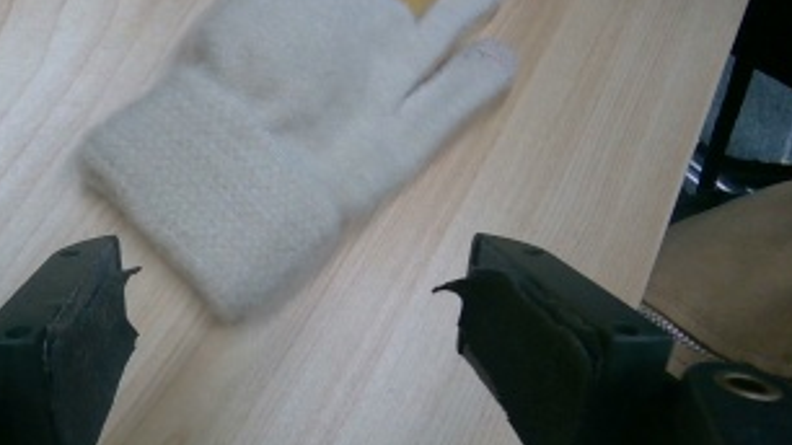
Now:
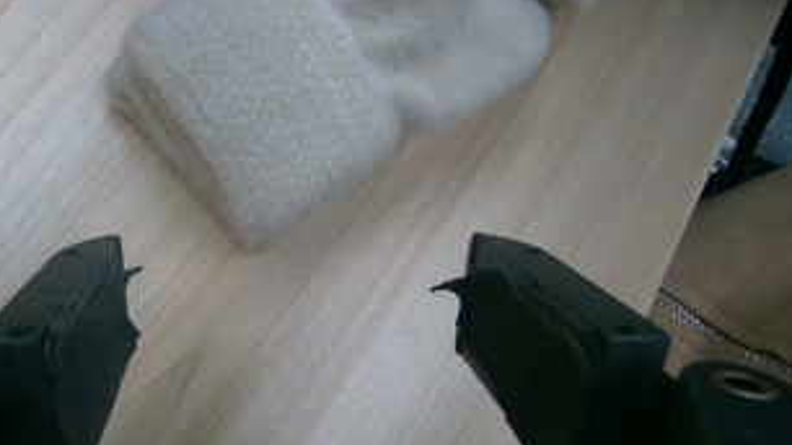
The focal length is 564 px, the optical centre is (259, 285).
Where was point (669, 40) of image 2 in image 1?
[628, 79]
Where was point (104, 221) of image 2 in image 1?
hidden
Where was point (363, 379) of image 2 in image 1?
[349, 444]
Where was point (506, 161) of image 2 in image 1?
[478, 212]
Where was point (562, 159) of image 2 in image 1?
[532, 205]
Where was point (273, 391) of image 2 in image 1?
out of view
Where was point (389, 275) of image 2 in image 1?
[369, 336]
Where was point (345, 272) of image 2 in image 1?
[326, 337]
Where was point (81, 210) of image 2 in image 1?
hidden
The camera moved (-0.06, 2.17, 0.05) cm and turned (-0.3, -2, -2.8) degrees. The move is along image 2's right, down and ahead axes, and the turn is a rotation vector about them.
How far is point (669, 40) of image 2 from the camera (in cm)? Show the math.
In image 1: (628, 79)
Lens distortion: small
Corrected for the turn = (628, 79) rotated by (0.3, 2, 2.8) degrees = (668, 90)
Shift in y = 90 - 40 = 50 px
Pixels from centre = 90 - 285 = -195 px
Depth = (focal length · move down - pixels from centre · move ahead) / shift = (564 · 2.17 - (-195) · 0.05) / 50 = (1223.88 - (-9.75)) / 50 = 1233.63 / 50 = 24.7 cm
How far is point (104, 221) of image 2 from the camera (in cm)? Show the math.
In image 1: hidden, so can't triangulate
Depth by eye ≈ 17.3 cm
